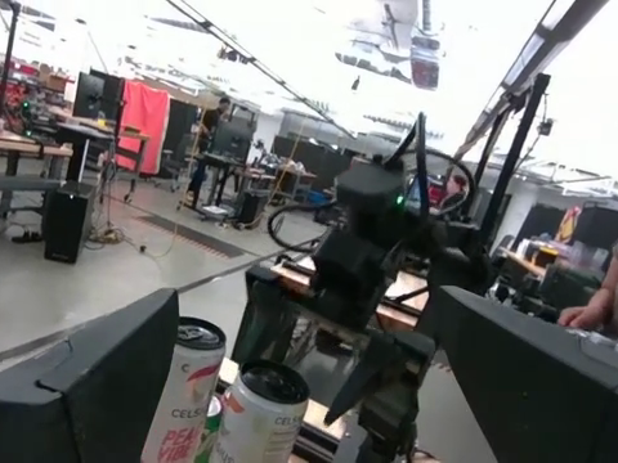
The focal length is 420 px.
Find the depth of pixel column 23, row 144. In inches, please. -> About 120 inches.
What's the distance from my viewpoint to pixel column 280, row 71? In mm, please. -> The depth is 5212 millimetres.
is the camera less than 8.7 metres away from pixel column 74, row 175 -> Yep
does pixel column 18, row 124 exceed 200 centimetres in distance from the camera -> Yep
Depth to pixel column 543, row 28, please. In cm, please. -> It's about 247 centimetres away.
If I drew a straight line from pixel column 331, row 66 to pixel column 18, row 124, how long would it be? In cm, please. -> Somewhere around 351 centimetres.
